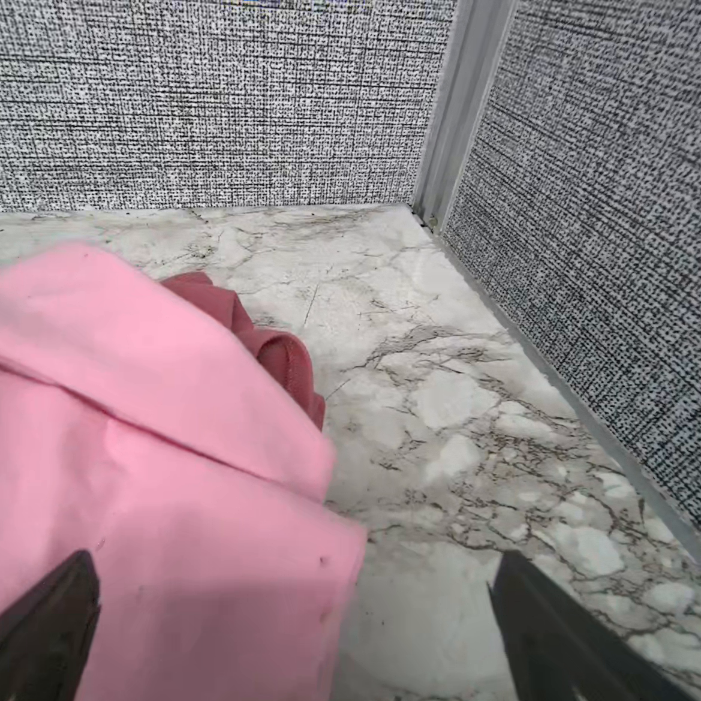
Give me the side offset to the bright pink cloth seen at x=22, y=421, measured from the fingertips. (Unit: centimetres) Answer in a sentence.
The off-center distance of the bright pink cloth seen at x=22, y=421 from the gripper centerline is 8.6 centimetres left.
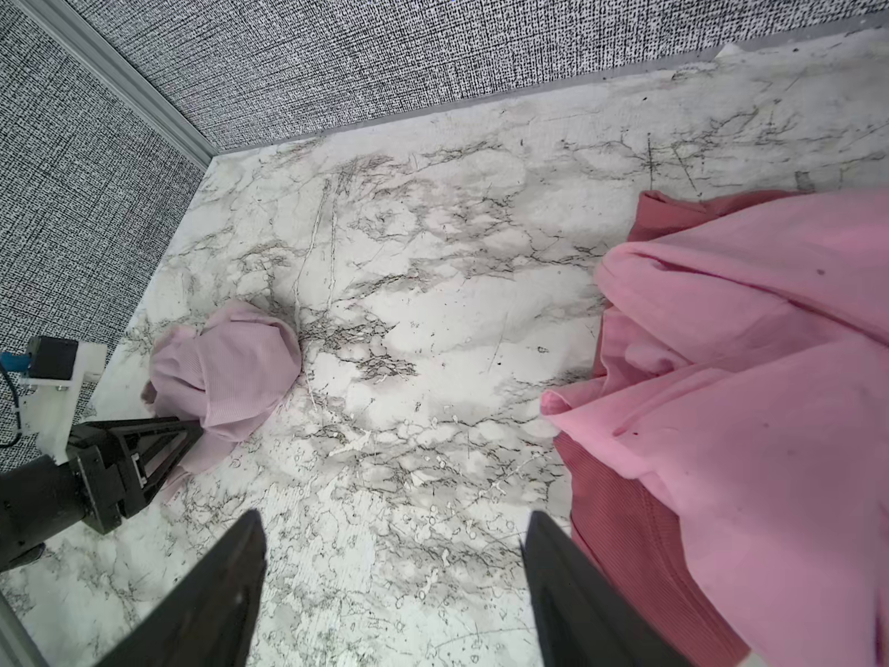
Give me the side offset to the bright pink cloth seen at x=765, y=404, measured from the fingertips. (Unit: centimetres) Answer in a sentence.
The off-center distance of the bright pink cloth seen at x=765, y=404 from the gripper centerline is 15.4 centimetres right.
